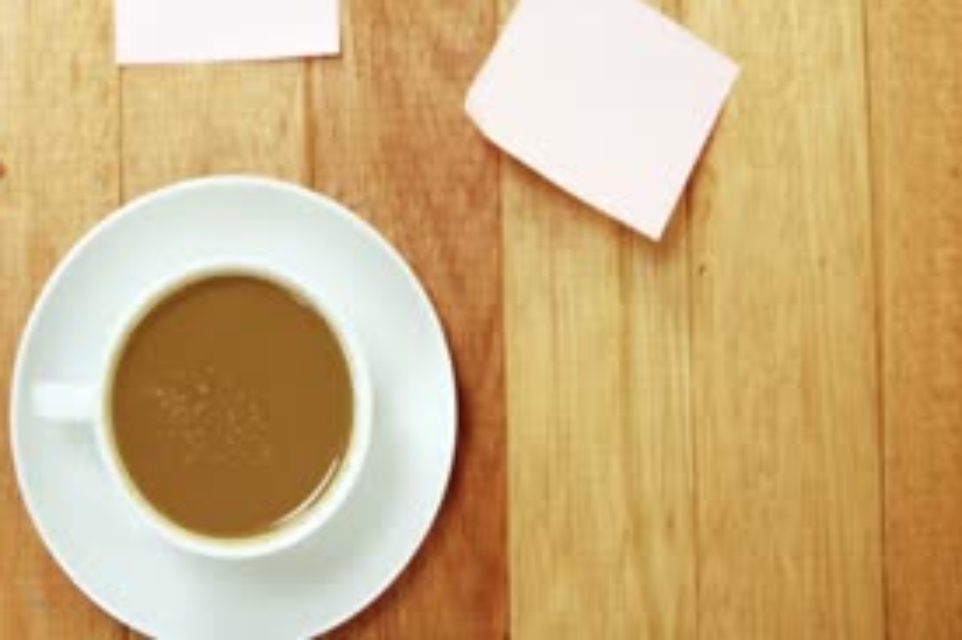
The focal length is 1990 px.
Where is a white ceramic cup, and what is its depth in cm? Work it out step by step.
Location: (99, 421)
Endpoints: (40, 382), (362, 459)
Size in pixels = √((362 - 40)² + (459 - 382)²) = 331 px
True size ≈ 10.1 cm
Depth = focal length · true size / size in pixels = 1990 · 10.1 / 331 = 60.7 cm
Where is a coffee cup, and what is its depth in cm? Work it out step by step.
Location: (225, 410)
Endpoints: (40, 382), (362, 463)
Size in pixels = √((362 - 40)² + (463 - 382)²) = 332 px
True size ≈ 10.2 cm
Depth = focal length · true size / size in pixels = 1990 · 10.2 / 332 = 61.1 cm
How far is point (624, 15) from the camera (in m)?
0.664
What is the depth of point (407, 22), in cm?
66.4
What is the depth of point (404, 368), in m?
0.636
